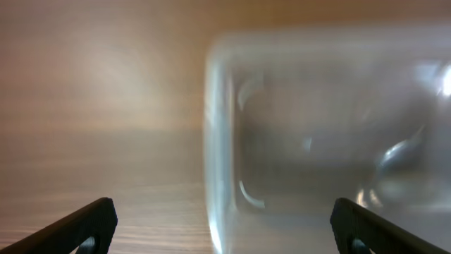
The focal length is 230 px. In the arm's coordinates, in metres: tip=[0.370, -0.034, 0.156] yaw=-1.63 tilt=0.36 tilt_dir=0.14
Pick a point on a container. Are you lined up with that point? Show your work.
Container: pixel (328, 130)
Going straight down, the gripper lands at: (236, 142)
Gap right in the picture: about 0.102 m
Gap up in the picture: about 0.016 m
Picture right, in the arm's axes = (cos(yaw), sin(yaw)) = (cos(-1.63), sin(-1.63)) = (-0.059, -0.998)
Picture up, in the arm's axes = (-sin(yaw), cos(yaw)) = (0.998, -0.059)
Move = gap right * picture right + gap up * picture up = 0.102 * (-0.059, -0.998) + 0.016 * (0.998, -0.059) = (0.010, -0.103) m
New position = tip + move = (0.370, -0.034) + (0.010, -0.103) = (0.380, -0.137) m
Length of the move = sqrt(0.010^2 + (-0.103)^2) = 0.103 m
Lined up (within 0.02 m)? 0.103 >= 0.02, so no
